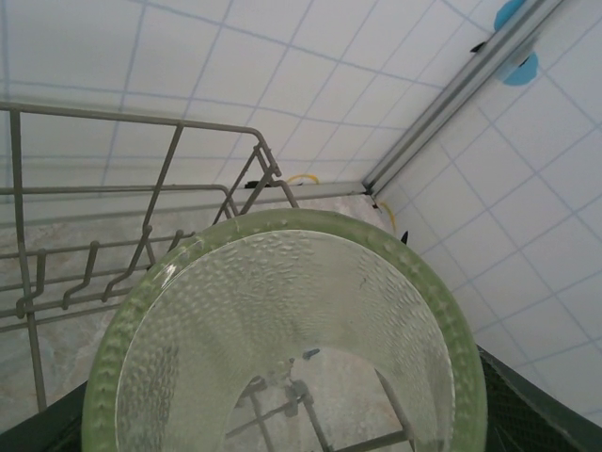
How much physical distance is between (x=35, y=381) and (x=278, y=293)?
0.269 meters

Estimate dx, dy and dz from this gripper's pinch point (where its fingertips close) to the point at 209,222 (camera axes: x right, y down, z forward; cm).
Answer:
(-10.4, -3.9, 32.3)

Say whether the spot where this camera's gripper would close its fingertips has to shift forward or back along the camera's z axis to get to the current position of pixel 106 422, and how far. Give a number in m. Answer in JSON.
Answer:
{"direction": "back", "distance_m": 0.034}

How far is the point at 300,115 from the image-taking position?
443 mm

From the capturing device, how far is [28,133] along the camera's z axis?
299mm

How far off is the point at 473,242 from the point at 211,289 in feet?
1.848

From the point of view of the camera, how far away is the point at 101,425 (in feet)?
0.201

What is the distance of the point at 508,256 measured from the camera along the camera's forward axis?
1.733 ft

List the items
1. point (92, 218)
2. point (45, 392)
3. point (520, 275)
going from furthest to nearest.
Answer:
1. point (520, 275)
2. point (92, 218)
3. point (45, 392)

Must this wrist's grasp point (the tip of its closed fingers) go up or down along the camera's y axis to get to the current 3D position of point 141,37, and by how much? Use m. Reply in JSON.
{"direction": "up", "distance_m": 0.178}

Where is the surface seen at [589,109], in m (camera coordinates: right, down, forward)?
(0.349, -0.142, 0.439)

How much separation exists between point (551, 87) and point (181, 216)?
485mm

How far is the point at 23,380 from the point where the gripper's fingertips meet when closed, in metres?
0.263

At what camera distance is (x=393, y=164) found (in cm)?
62.5

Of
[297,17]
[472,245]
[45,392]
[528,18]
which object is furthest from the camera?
[472,245]

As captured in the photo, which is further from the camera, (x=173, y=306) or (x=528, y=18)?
(x=528, y=18)

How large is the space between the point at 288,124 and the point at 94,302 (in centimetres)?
28.2

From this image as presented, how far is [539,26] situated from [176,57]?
17.38 inches

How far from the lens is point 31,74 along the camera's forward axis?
26.4cm

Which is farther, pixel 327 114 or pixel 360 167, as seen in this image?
pixel 360 167

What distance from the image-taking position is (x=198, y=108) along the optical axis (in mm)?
361

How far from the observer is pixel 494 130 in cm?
52.2

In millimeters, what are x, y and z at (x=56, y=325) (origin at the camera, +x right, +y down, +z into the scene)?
(-190, 76, 285)

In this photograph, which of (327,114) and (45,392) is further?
(327,114)

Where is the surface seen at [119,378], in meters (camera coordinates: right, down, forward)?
(-0.032, 0.027, 0.065)

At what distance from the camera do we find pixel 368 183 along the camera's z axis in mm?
664
